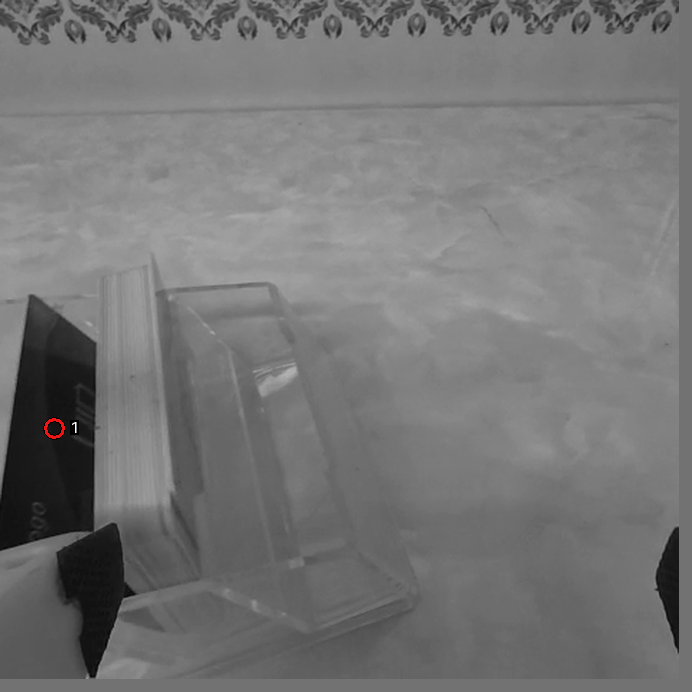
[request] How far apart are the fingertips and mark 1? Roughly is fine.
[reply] 0.08 m.
